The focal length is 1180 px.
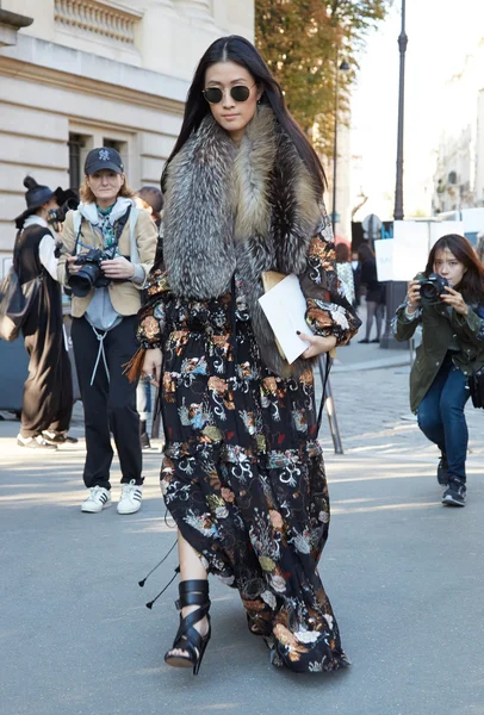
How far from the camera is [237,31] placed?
21.9 m

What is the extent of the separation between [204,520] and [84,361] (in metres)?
2.73

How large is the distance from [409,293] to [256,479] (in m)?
3.23

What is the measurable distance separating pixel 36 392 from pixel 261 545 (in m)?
5.37

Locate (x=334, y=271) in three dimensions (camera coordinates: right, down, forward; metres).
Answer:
(0.32, -0.29, 4.02)

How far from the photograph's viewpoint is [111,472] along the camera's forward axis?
7930mm

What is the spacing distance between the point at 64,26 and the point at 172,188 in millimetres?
13557

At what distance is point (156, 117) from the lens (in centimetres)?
1884

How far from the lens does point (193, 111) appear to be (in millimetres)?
4117

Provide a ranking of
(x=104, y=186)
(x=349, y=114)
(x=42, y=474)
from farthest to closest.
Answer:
1. (x=349, y=114)
2. (x=42, y=474)
3. (x=104, y=186)

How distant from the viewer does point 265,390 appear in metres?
3.93

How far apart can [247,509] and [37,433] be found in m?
5.42

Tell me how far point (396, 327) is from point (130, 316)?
1658 millimetres

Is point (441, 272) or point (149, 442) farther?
point (149, 442)

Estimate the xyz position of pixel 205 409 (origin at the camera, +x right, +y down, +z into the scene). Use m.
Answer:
(-0.12, 0.17, 3.91)

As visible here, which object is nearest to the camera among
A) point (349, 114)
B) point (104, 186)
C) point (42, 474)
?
point (104, 186)

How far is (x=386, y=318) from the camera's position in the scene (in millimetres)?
22062

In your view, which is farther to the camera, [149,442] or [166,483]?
[149,442]

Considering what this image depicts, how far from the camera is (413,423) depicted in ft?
36.2

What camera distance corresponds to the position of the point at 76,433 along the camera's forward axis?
9789 mm

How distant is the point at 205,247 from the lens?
3.93 m

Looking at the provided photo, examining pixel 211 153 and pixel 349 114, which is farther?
pixel 349 114

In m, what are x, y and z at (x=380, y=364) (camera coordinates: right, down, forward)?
(2.10, 0.10, 17.83)
